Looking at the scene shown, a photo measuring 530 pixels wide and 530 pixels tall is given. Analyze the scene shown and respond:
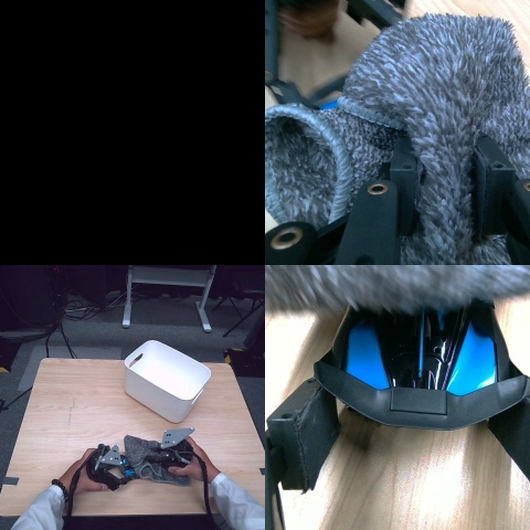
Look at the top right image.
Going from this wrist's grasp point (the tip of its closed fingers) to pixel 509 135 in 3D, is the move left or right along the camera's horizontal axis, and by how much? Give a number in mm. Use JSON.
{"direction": "right", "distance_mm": 25}

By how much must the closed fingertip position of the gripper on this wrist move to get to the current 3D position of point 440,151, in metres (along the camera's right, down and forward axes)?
(-0.007, 0.000, -0.033)

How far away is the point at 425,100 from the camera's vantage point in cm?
8.2

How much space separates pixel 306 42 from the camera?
0.737 feet

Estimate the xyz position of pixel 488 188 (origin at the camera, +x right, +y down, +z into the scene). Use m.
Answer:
(0.028, 0.017, 0.070)

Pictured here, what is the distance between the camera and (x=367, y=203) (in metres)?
0.06

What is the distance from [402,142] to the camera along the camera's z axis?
0.297ft

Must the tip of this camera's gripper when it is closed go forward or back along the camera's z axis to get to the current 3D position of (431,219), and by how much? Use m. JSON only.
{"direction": "back", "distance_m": 0.036}

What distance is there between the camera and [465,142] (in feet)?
0.26

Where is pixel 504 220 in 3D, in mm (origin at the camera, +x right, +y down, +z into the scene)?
(32, 27, 70)

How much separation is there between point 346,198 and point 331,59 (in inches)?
6.01

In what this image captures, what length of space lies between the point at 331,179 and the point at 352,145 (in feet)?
0.06

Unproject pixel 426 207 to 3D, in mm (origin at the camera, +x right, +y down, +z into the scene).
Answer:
(9, 24, 76)

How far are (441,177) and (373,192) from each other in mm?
22

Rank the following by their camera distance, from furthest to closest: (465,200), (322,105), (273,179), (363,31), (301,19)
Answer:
(363,31) → (301,19) → (322,105) → (273,179) → (465,200)

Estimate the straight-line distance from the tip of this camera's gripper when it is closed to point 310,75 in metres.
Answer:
0.14

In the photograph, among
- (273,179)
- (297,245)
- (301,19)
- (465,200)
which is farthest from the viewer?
(301,19)

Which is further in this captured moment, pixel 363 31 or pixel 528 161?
pixel 363 31

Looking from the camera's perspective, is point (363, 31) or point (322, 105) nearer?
point (322, 105)

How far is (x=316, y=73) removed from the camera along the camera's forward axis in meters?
0.20

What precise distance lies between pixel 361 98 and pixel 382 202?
44 millimetres

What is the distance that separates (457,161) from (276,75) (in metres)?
0.12

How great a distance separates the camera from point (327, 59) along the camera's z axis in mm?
212

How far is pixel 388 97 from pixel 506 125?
0.05 m

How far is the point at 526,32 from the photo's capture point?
0.699 ft

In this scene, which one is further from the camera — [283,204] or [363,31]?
[363,31]

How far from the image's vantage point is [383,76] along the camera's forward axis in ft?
0.29
